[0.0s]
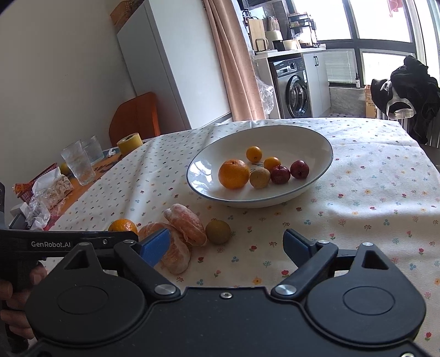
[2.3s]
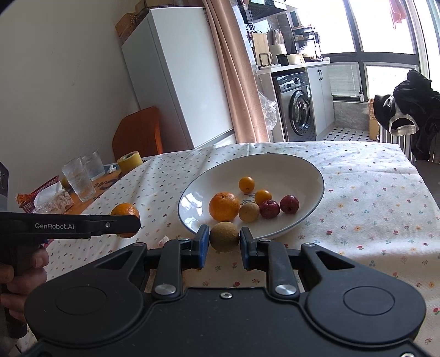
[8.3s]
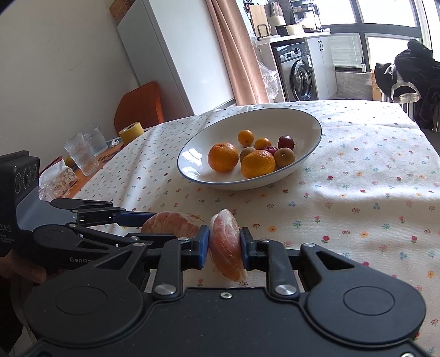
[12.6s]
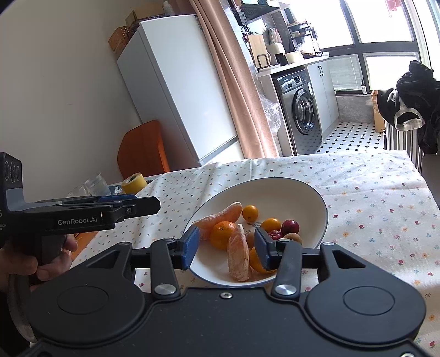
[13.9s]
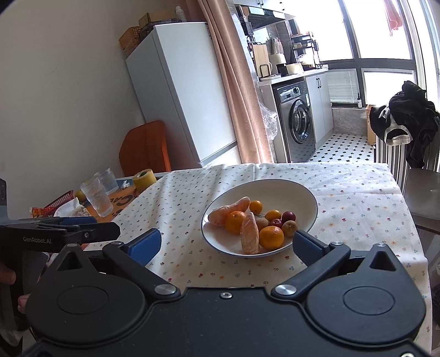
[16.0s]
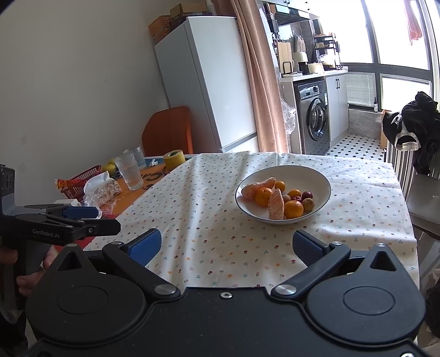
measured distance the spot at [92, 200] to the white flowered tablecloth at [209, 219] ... 42 cm
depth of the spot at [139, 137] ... 143 cm
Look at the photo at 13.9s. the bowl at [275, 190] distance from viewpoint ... 41 cm
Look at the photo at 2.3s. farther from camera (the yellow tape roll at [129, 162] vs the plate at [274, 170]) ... the yellow tape roll
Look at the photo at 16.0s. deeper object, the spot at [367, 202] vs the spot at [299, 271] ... the spot at [367, 202]
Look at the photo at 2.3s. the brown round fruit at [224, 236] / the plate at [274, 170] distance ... 23 cm
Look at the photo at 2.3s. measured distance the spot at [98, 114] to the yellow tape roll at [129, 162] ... 90 cm
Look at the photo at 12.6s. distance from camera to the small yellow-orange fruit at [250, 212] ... 31 cm
